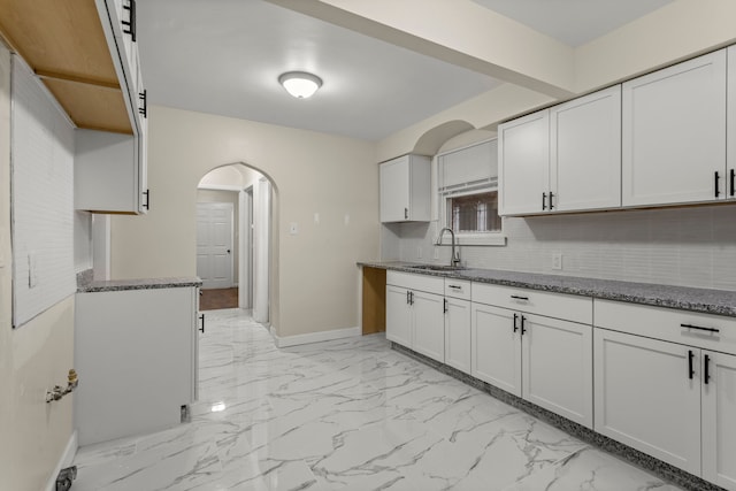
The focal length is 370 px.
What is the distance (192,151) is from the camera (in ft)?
11.6

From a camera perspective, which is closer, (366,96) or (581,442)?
(581,442)

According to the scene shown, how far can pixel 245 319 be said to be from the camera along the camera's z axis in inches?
216

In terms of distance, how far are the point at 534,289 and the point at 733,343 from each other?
933mm

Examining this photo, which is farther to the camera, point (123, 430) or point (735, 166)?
point (123, 430)

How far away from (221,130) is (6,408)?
9.94 ft

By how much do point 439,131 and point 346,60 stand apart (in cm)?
151

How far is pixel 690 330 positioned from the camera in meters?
1.64

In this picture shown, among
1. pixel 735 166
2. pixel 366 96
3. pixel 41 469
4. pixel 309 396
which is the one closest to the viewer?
pixel 41 469

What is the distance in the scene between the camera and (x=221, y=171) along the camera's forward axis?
7039mm

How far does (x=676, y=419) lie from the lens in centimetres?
169

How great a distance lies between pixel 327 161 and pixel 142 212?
2315 millimetres

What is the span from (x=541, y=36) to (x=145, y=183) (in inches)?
106

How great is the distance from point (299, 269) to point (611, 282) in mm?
2895

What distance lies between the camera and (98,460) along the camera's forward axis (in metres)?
1.93

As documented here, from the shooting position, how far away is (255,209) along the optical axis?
547cm

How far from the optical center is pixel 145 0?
6.34ft

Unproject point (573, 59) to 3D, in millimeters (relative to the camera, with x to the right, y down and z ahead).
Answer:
(1340, -1216, 2434)

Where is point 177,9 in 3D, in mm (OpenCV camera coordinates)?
(-1031, -1277, 2020)

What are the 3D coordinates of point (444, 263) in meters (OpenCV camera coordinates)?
(0.83, 0.20, 4.03)

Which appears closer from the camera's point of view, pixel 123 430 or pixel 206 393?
pixel 123 430

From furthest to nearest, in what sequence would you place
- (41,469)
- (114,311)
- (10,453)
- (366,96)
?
1. (366,96)
2. (114,311)
3. (41,469)
4. (10,453)

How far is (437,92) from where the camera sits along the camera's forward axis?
10.3ft
